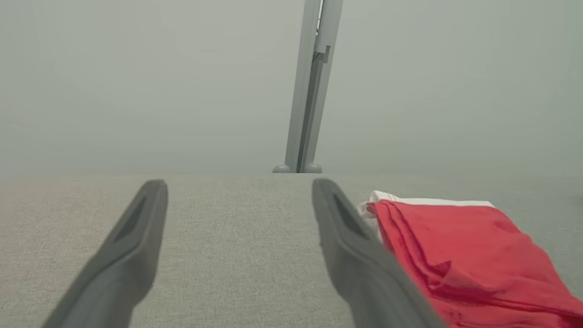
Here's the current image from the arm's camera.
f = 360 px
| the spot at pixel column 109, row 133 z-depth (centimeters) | 70.8 |
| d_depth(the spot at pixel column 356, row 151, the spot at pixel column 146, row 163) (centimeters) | 11.5 |
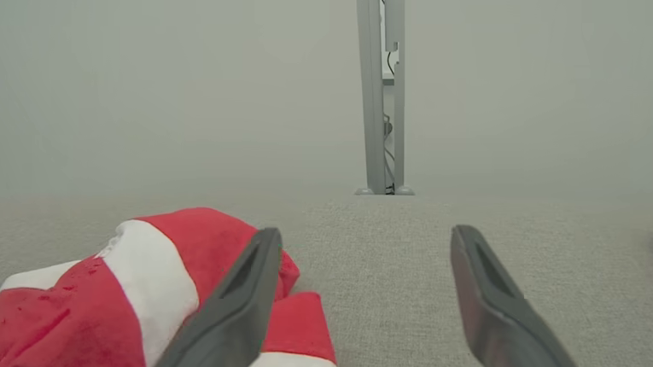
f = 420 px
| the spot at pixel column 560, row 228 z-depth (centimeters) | 36.8 |
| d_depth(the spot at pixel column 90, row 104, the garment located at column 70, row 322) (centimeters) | 69.3 |
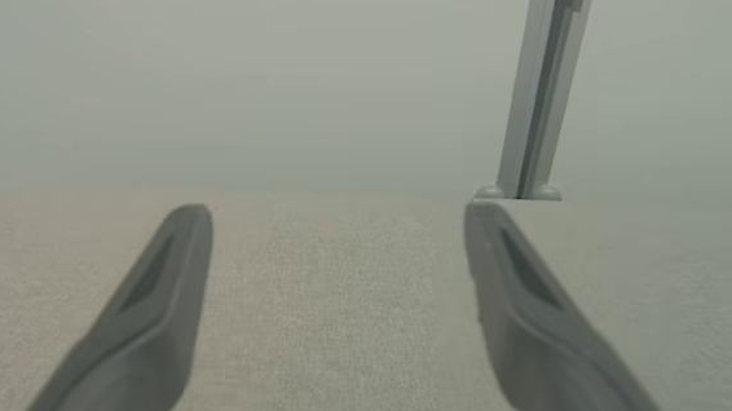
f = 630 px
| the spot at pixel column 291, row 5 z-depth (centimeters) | 71.7 |
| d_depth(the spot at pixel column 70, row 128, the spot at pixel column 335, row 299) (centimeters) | 41.8 |
